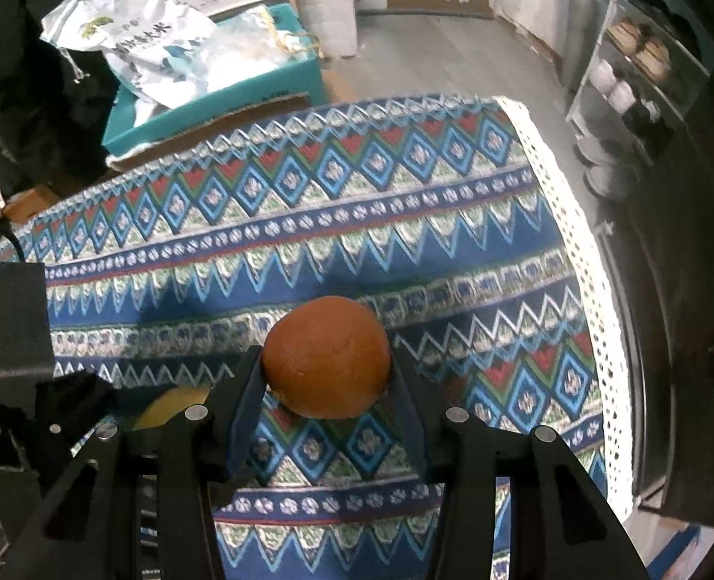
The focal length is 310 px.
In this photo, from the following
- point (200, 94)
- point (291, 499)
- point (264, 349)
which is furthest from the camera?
point (200, 94)

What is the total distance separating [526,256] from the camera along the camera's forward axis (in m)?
0.201

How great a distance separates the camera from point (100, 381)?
0.150m

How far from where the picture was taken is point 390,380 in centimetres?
10.9

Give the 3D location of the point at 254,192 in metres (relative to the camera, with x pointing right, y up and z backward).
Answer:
(-0.086, 0.082, -0.243)

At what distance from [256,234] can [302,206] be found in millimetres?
43

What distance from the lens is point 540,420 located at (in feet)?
0.550

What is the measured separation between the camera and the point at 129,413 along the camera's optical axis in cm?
14.8

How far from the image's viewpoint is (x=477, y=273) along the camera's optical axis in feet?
0.687

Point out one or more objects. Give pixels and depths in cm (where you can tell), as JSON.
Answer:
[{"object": "teal box", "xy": [218, 98], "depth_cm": 33.0}, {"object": "yellow fruit", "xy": [173, 405]}]

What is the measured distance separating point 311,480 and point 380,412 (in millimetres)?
64

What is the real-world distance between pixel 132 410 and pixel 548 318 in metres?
0.281

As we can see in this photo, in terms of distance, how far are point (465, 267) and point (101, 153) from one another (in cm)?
87.1

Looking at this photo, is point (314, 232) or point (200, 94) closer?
point (314, 232)

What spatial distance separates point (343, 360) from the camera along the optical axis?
0.098 m

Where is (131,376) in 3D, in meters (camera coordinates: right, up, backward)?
(-0.184, -0.075, -0.201)

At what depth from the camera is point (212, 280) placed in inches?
8.94

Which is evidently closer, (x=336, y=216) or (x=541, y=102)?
(x=336, y=216)
